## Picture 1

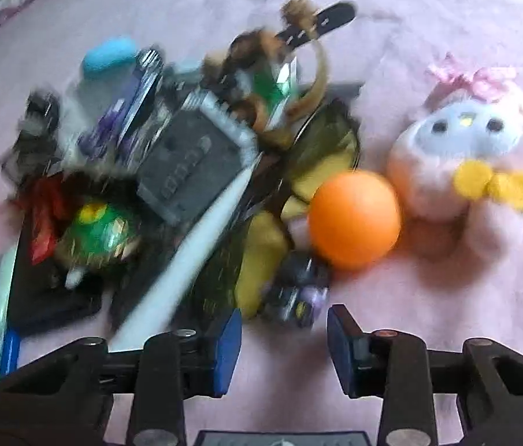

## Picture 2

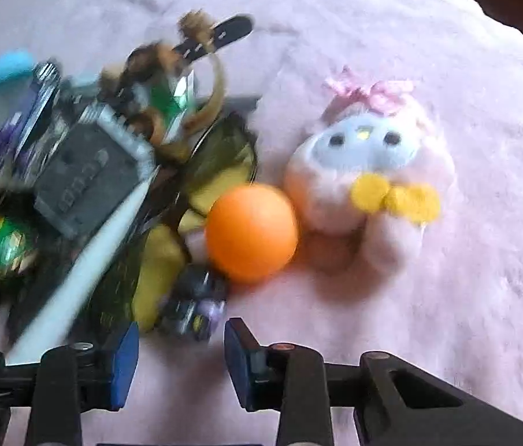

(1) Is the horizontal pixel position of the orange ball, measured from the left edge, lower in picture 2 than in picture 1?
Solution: yes
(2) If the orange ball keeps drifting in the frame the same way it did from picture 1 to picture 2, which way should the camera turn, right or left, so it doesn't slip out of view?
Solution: left
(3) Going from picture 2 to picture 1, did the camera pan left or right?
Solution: left
